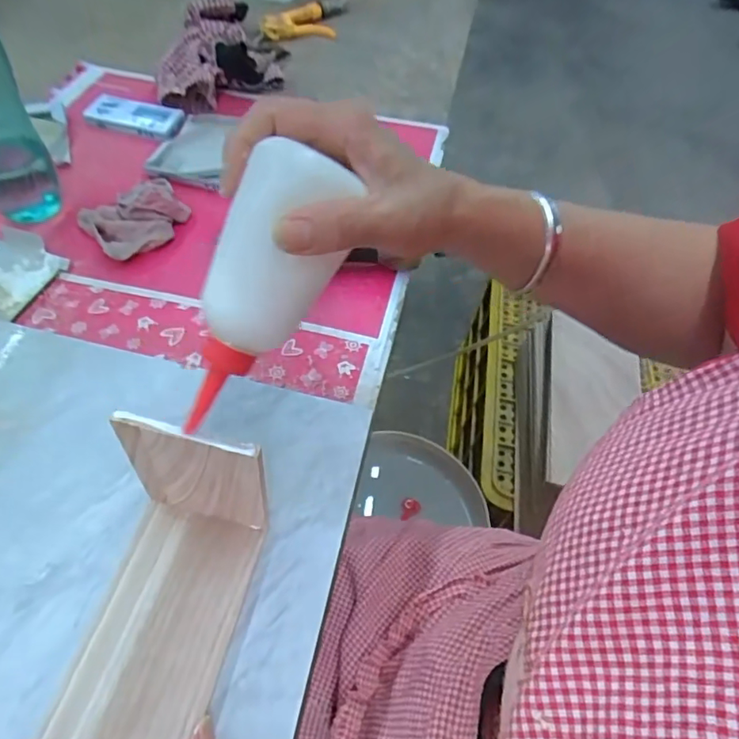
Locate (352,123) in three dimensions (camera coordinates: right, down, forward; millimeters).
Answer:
(-9, -122, 272)

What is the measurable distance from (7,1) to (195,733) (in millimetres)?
1207

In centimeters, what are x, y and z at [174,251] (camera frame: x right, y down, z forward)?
(-21.1, -12.7, 56.7)

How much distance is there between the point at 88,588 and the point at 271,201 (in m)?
0.280

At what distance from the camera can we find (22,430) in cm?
40.6

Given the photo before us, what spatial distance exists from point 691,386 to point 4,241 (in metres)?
0.619

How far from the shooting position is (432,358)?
4.543 feet

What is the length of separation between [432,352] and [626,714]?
48.11 inches

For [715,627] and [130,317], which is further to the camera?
[130,317]

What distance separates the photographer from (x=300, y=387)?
18.71 inches

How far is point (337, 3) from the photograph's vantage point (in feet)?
3.282

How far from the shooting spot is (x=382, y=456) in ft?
2.689

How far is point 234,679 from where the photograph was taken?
324mm

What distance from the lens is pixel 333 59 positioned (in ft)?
2.896

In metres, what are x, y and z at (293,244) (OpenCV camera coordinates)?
(-0.036, -0.058, 0.251)

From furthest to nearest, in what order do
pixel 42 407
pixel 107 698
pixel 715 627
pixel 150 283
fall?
pixel 150 283 > pixel 42 407 > pixel 107 698 > pixel 715 627

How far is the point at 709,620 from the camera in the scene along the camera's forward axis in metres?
0.168

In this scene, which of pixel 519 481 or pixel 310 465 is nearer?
pixel 310 465

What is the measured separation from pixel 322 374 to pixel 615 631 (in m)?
0.337

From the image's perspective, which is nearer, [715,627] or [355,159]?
[715,627]

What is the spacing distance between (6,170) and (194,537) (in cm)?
48.8

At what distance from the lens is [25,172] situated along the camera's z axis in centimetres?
58.3

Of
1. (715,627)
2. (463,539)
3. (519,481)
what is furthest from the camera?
(519,481)
